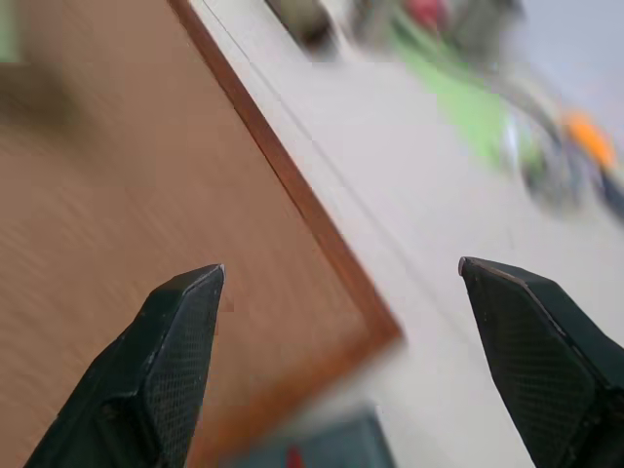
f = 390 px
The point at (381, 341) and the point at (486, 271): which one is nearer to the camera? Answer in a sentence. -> In the comparison between the point at (381, 341) and the point at (486, 271), the closer to the camera is the point at (486, 271).
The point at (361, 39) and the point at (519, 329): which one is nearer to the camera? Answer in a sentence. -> In the comparison between the point at (361, 39) and the point at (519, 329), the closer to the camera is the point at (519, 329).
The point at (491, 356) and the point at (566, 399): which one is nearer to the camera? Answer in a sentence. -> In the comparison between the point at (491, 356) and the point at (566, 399), the closer to the camera is the point at (566, 399).
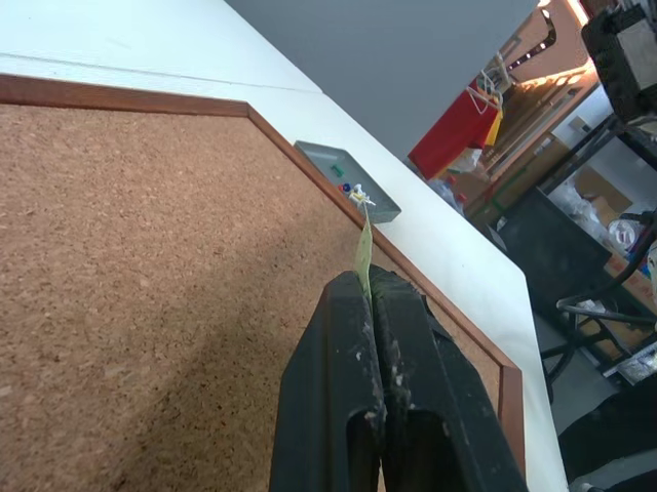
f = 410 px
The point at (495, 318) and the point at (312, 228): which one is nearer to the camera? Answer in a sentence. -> In the comparison between the point at (495, 318) and the point at (312, 228), the closer to the camera is the point at (312, 228).
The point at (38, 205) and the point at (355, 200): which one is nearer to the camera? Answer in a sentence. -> In the comparison between the point at (38, 205) and the point at (355, 200), the closer to the camera is the point at (38, 205).
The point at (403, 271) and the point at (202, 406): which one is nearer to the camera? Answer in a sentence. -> In the comparison between the point at (403, 271) and the point at (202, 406), the closer to the camera is the point at (202, 406).
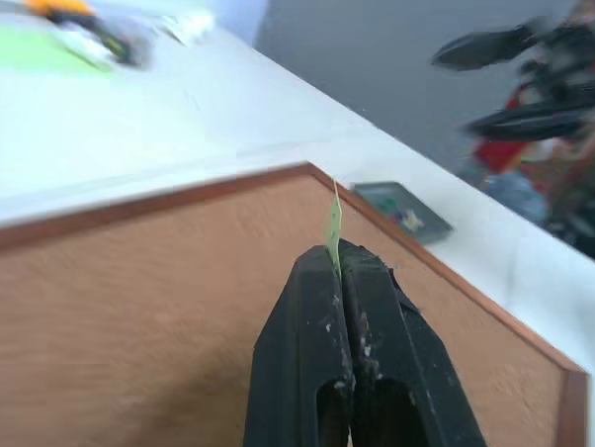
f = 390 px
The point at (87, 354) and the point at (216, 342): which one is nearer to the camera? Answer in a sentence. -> In the comparison between the point at (87, 354) and the point at (216, 342), the closer to the camera is the point at (87, 354).
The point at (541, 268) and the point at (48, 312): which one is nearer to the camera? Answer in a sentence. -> In the comparison between the point at (541, 268) and the point at (48, 312), the closer to the camera is the point at (48, 312).
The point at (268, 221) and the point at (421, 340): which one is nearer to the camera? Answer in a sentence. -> In the comparison between the point at (268, 221) and the point at (421, 340), the closer to the camera is the point at (421, 340).
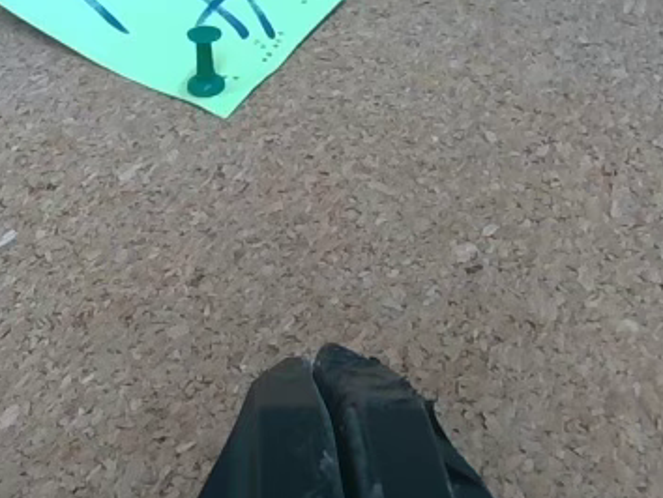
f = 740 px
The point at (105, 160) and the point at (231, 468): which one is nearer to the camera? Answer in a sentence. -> In the comparison between the point at (105, 160) and the point at (231, 468), the closer to the camera is the point at (231, 468).
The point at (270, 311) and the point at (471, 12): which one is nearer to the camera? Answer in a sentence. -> In the comparison between the point at (270, 311) and the point at (471, 12), the closer to the camera is the point at (270, 311).
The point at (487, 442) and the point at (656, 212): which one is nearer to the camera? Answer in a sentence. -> In the comparison between the point at (487, 442) and the point at (656, 212), the closer to the camera is the point at (487, 442).
